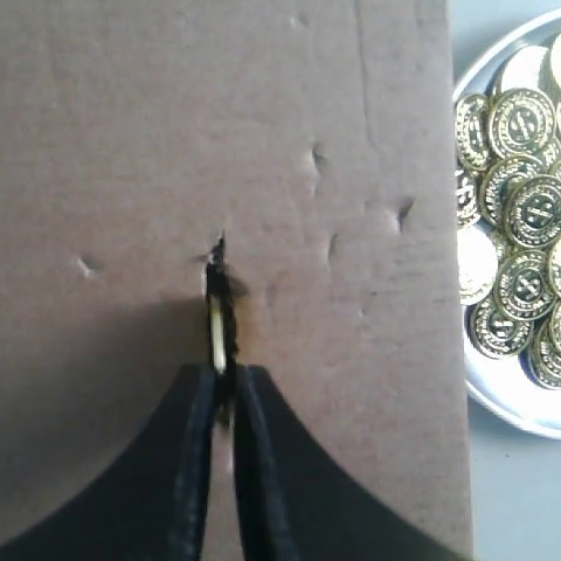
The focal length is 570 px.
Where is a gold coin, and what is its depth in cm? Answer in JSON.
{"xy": [521, 123], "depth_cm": 26.7}
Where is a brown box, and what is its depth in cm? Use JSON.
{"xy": [84, 140], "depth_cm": 13.1}
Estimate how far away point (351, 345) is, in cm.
14.9
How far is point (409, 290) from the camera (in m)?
0.151
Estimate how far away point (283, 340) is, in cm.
14.5
